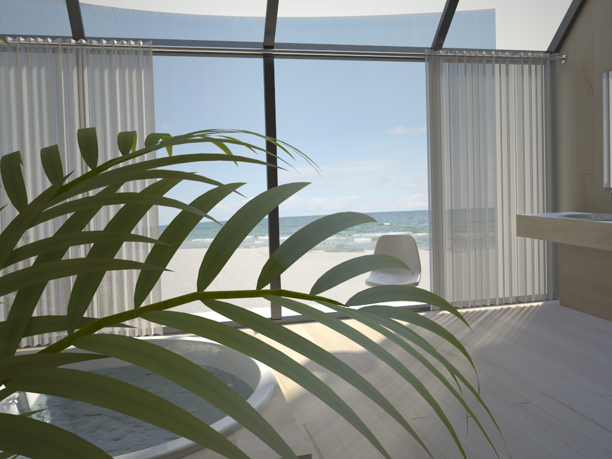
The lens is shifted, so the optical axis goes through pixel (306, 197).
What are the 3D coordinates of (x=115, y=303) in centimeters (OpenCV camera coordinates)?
(-133, 74, 370)

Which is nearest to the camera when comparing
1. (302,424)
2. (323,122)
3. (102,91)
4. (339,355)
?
(302,424)

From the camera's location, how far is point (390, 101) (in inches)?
568

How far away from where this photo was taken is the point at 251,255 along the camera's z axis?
14.3 m

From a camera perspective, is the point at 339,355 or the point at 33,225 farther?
the point at 339,355

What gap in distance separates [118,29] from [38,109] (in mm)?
10621

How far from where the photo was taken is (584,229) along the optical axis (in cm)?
357

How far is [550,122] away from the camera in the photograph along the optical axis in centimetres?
441

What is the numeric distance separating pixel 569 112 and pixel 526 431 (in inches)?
119

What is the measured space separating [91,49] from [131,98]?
0.42m

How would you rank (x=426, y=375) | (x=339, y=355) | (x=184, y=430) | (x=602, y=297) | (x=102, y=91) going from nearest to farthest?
(x=184, y=430), (x=426, y=375), (x=339, y=355), (x=102, y=91), (x=602, y=297)

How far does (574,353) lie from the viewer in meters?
3.22

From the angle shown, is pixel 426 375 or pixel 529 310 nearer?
pixel 426 375

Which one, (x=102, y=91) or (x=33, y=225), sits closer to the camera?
(x=33, y=225)

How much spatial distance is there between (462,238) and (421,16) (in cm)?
1141

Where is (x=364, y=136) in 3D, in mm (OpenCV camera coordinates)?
(1610, -1674, 14471)

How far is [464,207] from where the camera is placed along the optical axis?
4289 millimetres

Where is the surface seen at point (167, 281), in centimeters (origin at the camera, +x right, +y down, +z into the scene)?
(-360, 217, 1377)

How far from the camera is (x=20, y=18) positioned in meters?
11.9

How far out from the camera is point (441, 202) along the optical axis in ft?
13.9

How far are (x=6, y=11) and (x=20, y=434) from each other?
13891 mm

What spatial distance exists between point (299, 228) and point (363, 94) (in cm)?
404

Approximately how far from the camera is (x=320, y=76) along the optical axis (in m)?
14.4
